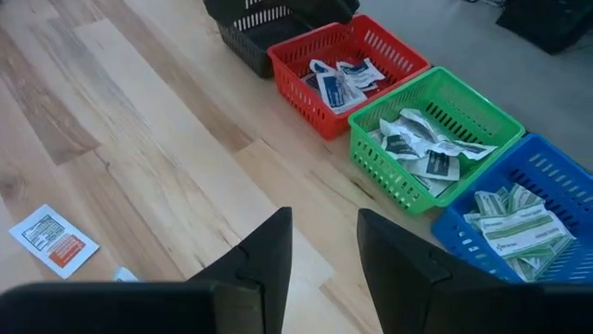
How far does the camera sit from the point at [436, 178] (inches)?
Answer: Around 11.5 in
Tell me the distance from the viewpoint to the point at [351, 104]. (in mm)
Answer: Around 332 mm
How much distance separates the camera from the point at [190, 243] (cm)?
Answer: Around 25.2 cm
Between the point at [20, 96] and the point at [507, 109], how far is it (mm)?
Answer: Around 2175 mm
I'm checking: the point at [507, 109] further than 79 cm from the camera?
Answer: Yes
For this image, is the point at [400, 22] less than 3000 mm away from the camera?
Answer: Yes
